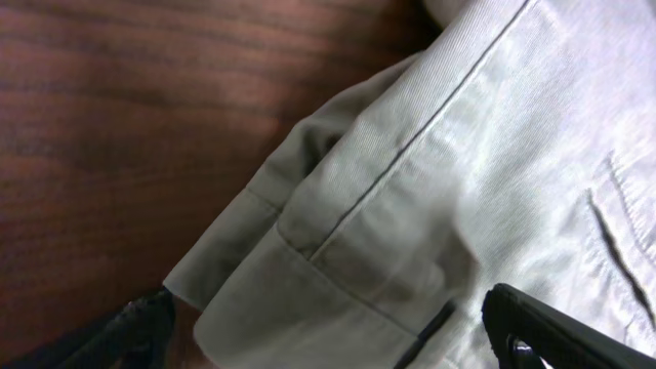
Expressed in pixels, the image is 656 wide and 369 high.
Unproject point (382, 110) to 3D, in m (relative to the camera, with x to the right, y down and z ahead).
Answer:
(0.012, -0.017, 0.077)

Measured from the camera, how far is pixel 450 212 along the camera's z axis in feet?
0.29

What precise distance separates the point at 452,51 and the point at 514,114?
2.4cm

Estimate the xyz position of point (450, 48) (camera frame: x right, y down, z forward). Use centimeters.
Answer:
(2.6, -2.9, 7.1)

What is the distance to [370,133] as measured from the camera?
7.8 centimetres

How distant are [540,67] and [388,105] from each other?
0.04 m

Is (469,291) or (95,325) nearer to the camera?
(95,325)

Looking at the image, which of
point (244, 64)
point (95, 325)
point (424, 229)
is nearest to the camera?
point (95, 325)

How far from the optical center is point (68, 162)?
0.09m

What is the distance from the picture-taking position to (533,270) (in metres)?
0.10

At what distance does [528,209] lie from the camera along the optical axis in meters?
0.09

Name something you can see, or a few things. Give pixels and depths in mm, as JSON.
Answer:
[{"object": "shorts", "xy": [462, 154], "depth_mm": 81}]

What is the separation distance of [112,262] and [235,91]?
0.07 metres

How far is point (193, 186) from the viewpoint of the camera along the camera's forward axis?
0.355ft

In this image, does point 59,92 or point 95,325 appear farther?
point 59,92

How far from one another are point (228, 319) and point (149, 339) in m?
0.02

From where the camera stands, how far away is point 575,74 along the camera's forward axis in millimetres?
81

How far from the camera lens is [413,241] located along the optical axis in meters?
0.09
